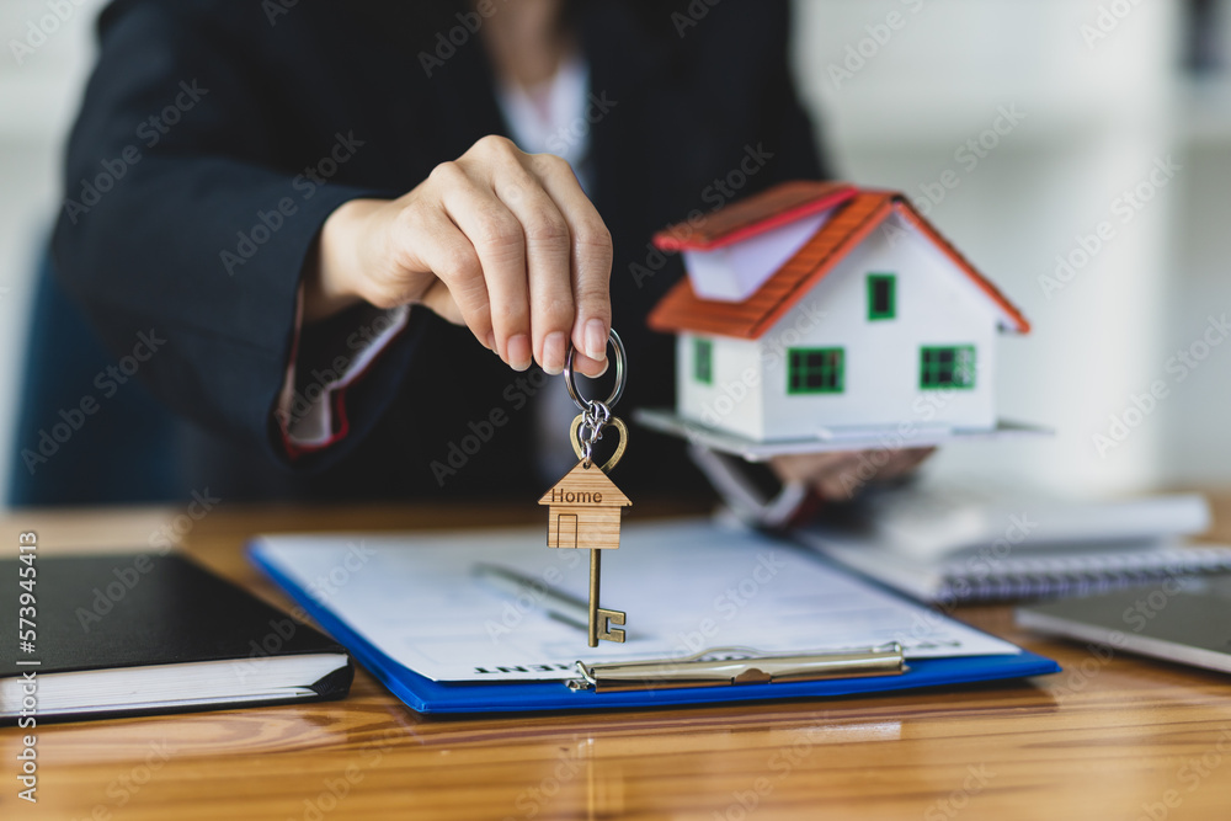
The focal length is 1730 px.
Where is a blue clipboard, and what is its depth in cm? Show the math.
Pixel: (592, 699)
Edge pixels: (248, 552), (1054, 668)
Size in pixels = sqrt((1054 - 248)^2 + (668 - 552)^2) = 814 px
Actual size: about 27.5 cm
Distance = focal length * actual size / size in pixels = 1730 * 27.5 / 814 = 58.4 cm
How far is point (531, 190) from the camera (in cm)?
59.0
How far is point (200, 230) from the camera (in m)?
0.73
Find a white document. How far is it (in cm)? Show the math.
Pixel: (638, 581)
Edge pixels: (256, 544), (1013, 649)
Size in pixels = sqrt((1013 - 256)^2 + (649 - 544)^2) = 764 px
Actual size: about 30.7 cm
Distance = focal length * actual size / size in pixels = 1730 * 30.7 / 764 = 69.5 cm
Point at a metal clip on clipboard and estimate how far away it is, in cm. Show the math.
Pixel: (737, 668)
Edge pixels: (568, 683), (902, 659)
Size in pixels = sqrt((902 - 568)^2 + (683 - 659)^2) = 335 px
Actual size: about 11.5 cm
Distance = focal length * actual size / size in pixels = 1730 * 11.5 / 335 = 59.4 cm
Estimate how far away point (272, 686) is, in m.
0.58
